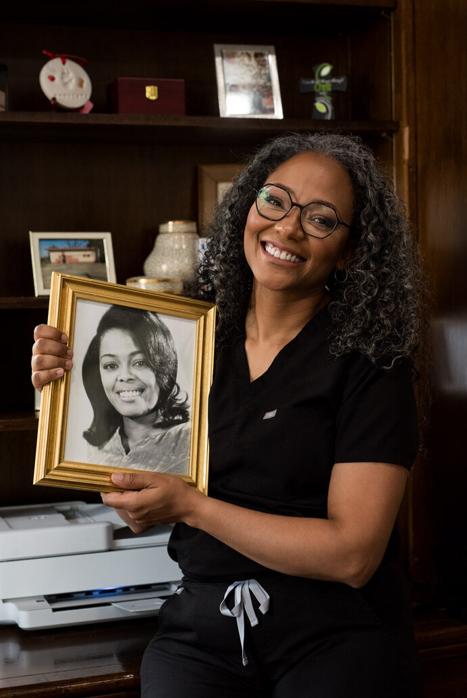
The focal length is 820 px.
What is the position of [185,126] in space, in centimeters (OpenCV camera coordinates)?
(-12, -57, 211)

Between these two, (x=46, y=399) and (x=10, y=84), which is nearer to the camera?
(x=46, y=399)

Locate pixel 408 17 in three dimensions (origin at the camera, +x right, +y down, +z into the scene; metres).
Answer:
(0.47, -0.88, 2.20)

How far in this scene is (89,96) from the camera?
2.17 meters

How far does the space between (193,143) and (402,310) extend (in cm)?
109

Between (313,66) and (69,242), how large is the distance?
0.91 meters

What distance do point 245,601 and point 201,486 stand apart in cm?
21

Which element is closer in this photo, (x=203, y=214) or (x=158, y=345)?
(x=158, y=345)

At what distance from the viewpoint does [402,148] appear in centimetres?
222

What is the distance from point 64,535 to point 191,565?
0.48 metres

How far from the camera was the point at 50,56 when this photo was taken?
214cm

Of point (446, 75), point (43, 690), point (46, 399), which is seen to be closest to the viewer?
point (46, 399)

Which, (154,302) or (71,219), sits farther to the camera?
(71,219)

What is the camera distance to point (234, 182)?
69.0 inches

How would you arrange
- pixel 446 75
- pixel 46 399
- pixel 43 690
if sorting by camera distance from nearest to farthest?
pixel 46 399
pixel 43 690
pixel 446 75

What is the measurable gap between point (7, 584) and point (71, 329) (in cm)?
75

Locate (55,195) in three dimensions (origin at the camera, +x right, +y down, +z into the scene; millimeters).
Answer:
(-498, -430, 2311)

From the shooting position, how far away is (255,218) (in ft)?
5.05

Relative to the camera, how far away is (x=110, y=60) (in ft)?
7.64

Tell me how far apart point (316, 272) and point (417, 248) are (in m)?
0.31

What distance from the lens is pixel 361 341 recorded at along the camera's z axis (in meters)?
1.47

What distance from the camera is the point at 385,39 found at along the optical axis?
2.28m

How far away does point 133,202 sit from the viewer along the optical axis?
2378 mm
